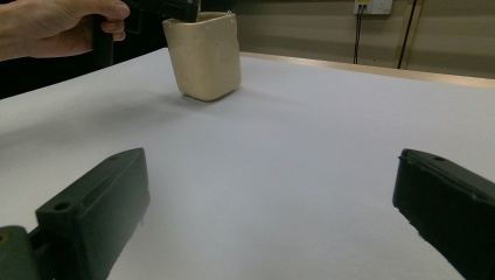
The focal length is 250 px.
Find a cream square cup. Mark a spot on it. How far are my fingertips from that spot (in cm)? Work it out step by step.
Where the fingertips would meet: pixel (267, 154), depth ≈ 11.2 cm
Cream square cup: pixel (203, 43), depth ≈ 32.0 cm
Ahead = object depth - fingertip depth = 32.0 - 11.2 = 20.8 cm
Right of the fingertips ≈ -6.4 cm
Down from the fingertips ≈ -12.8 cm
Distance = √(ahead² + right² + down²) = √(20.8² + (-6.4)² + (-12.8)²) = 25.2 cm
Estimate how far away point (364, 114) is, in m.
0.301
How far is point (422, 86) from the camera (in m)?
0.350
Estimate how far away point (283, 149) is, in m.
0.259
